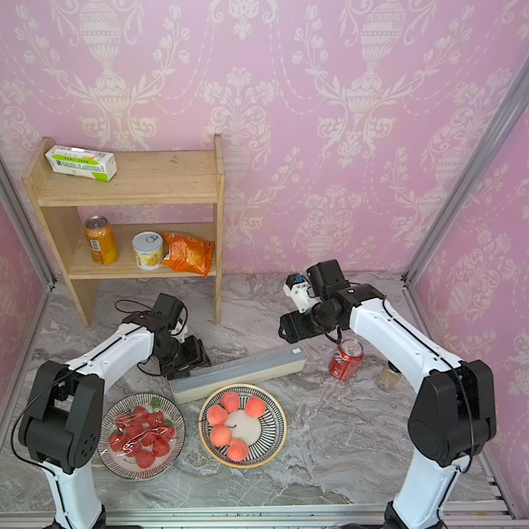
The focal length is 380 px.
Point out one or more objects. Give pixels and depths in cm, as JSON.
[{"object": "patterned plate of strawberries", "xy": [148, 436], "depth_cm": 85.2}, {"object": "striped plate of peaches", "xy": [243, 426], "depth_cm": 90.6}, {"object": "white green carton box", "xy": [102, 165], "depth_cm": 79.0}, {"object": "orange drink can", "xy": [101, 237], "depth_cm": 88.6}, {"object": "white yellow snack cup", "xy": [148, 245], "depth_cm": 92.5}, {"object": "orange chip bag", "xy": [183, 255], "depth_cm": 92.2}]
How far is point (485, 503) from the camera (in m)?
0.815
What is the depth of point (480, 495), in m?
0.814
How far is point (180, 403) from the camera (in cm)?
94.1
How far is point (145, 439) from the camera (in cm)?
85.5
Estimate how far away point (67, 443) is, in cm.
49.2
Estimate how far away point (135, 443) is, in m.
0.841
